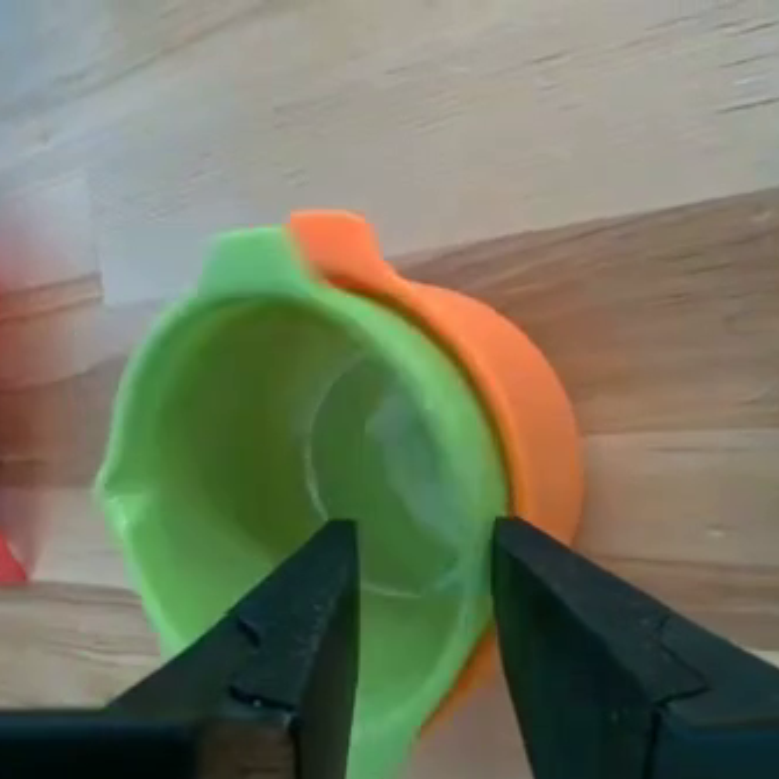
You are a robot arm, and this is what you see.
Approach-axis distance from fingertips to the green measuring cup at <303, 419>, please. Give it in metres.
Roughly 0.061 m

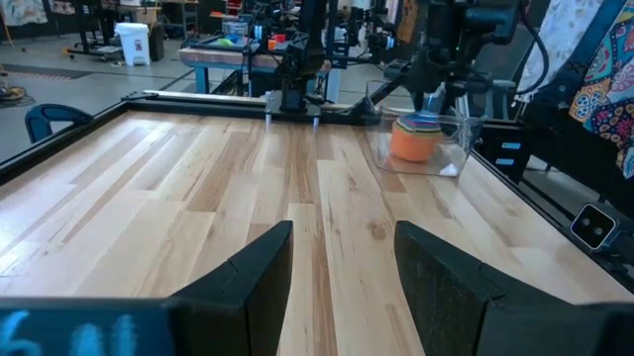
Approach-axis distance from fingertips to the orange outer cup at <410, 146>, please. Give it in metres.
Roughly 0.413 m

